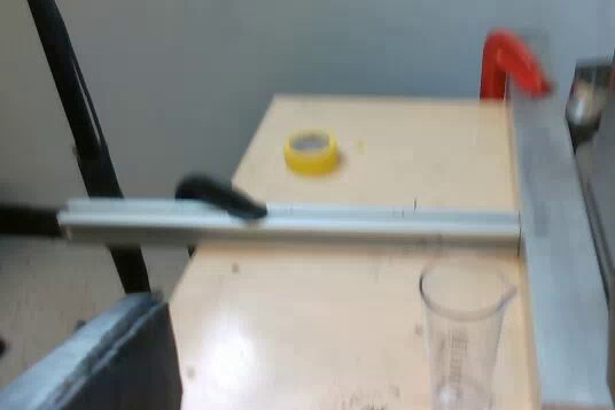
If this photo were mirrored by mistake, on which side of the yellow tape roll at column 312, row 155 would the red clamp appear, left or right?
(A) right
(B) left
Answer: B
Seen from the camera, in which direction would pushing the red clamp sideways never bring it nearer to the yellow tape roll: left or right?
(A) left
(B) right
Answer: B
